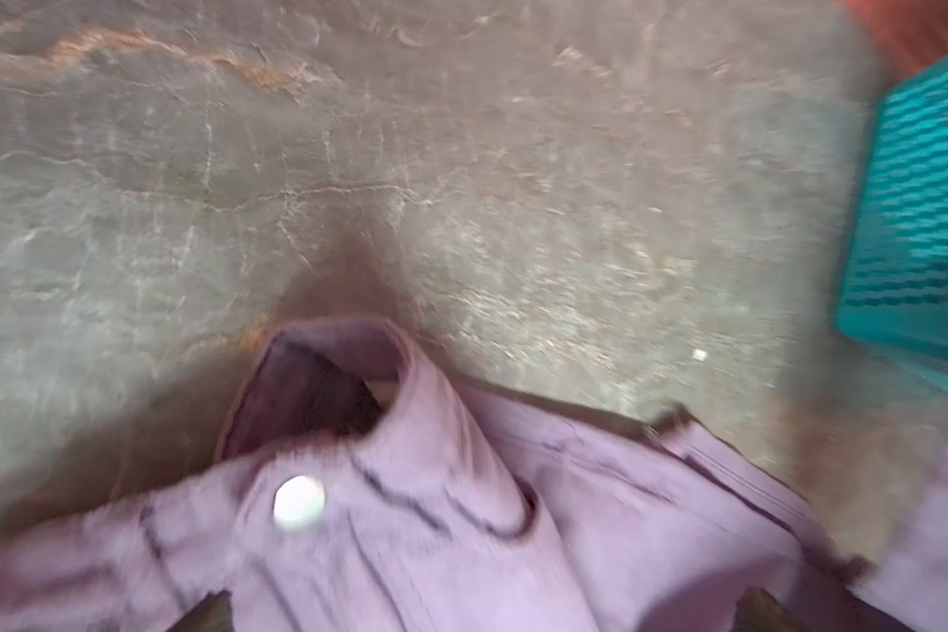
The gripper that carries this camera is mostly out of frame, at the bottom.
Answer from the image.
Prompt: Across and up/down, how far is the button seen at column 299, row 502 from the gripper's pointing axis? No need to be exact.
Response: It's 6 centimeters to the left and 3 centimeters down in the gripper's frame.

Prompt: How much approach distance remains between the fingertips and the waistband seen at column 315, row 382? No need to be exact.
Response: I'd say 12 centimeters.

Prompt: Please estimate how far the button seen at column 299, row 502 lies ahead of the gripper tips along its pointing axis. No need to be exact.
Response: Roughly 6 centimeters ahead of the tips.

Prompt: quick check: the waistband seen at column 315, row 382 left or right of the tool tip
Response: Going by the photo, left.

